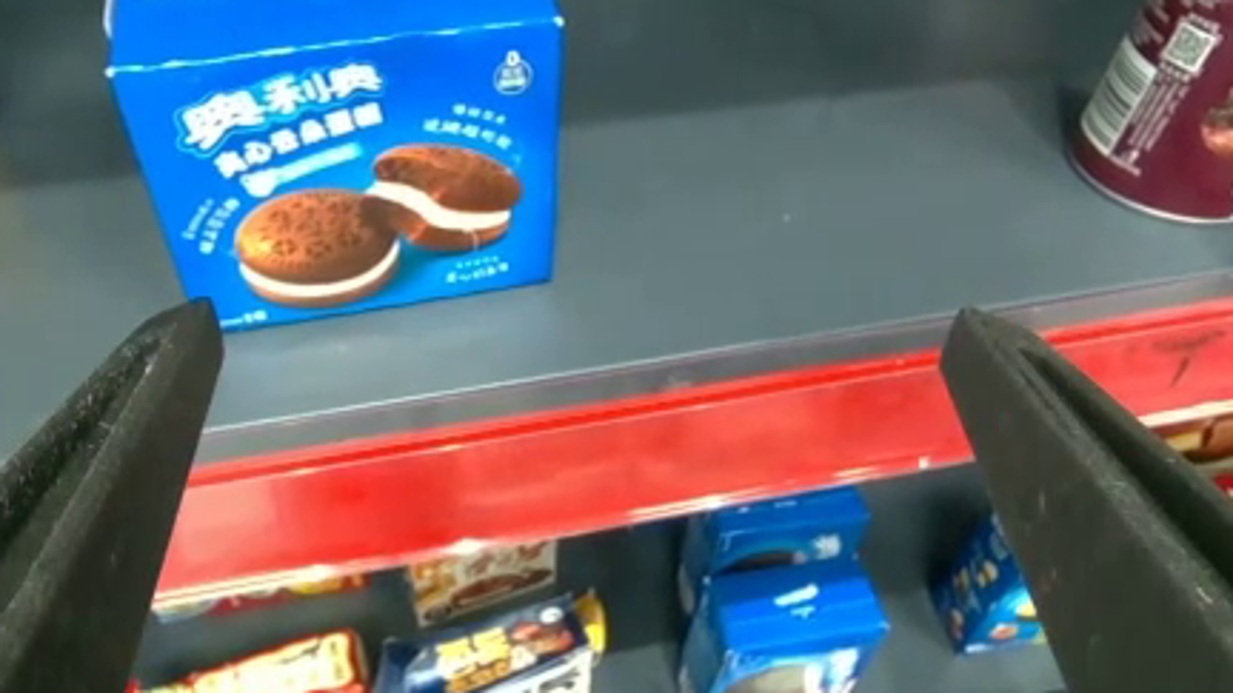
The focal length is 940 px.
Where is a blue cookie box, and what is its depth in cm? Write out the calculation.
Position in the image: (809, 523)
Edges: (679, 567), (868, 520)
Size in the image = √((868 - 679)² + (567 - 520)²) = 195 px
Real size ≈ 12.2 cm
Distance = focal length · real size / size in the image = 940 · 12.2 / 195 = 58.8 cm
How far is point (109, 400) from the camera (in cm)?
10.2
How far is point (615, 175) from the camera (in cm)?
33.2
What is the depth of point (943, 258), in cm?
30.3
